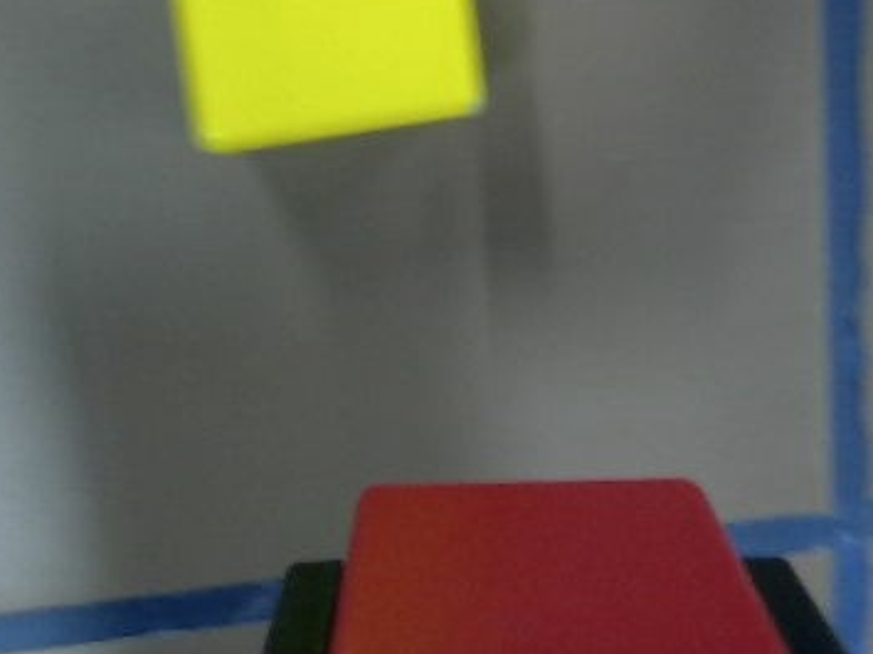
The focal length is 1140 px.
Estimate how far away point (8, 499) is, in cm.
24.8
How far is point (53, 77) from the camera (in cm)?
23.3
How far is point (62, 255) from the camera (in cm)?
24.0
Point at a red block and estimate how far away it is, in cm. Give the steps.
Pixel: (551, 640)
Edge pixels: (334, 640), (780, 640)
Span in the image = 780 − 334 = 446 px
Actual span ≈ 4.9 cm
Depth = focal length × actual span ÷ span in the image = 1140 × 4.9 ÷ 446 = 12.5 cm
